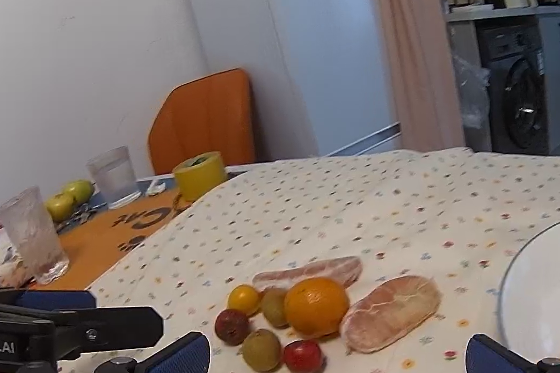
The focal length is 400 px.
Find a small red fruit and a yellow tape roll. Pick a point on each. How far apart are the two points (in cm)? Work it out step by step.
Small red fruit: at (304, 359), depth ≈ 23.4 cm
Yellow tape roll: at (197, 175), depth ≈ 57.4 cm
Gap in the image plane ≈ 25.4 cm
Depth gap = 57.4 - 23.4 = 34.0 cm
Total distance = √(gap in the image plane² + depth gap²) = √(25.4² + 34.0²) = 42.4 cm
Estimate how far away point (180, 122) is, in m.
1.259
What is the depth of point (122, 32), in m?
1.106
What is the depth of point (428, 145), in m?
1.272
